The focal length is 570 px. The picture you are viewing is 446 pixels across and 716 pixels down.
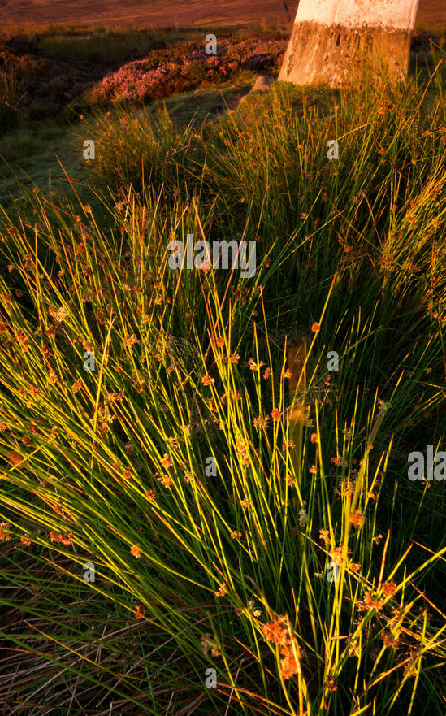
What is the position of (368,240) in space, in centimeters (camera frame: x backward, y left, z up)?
(-291, -75, 61)

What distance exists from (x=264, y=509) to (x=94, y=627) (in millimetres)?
584

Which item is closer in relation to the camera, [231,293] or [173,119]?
[231,293]

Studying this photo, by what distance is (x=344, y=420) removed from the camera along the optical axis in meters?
2.03

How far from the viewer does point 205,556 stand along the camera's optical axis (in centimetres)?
154

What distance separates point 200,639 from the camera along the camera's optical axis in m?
1.51

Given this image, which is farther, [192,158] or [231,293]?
[192,158]

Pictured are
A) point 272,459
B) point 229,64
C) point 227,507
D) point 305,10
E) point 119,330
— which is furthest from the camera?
point 229,64

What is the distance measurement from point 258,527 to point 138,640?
1.86 ft

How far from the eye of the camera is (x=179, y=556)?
1597 mm

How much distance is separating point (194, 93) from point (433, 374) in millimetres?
6849

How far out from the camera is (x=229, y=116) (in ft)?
13.9

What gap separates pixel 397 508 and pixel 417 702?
614 millimetres

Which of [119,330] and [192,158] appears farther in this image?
[192,158]

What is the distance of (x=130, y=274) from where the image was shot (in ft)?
8.33

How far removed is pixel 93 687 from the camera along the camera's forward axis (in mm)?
1700

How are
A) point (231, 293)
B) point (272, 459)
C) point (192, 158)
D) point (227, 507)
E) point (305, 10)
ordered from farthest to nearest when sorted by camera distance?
point (305, 10) → point (192, 158) → point (231, 293) → point (227, 507) → point (272, 459)

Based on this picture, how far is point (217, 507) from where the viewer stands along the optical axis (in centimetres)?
161

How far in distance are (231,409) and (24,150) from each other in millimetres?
7506

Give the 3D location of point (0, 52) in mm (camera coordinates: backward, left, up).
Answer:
(-12253, 5104, 6988)

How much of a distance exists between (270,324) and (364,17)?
4.40 meters

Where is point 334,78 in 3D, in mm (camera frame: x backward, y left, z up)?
(-5649, -1159, 2901)

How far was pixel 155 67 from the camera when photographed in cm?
1028
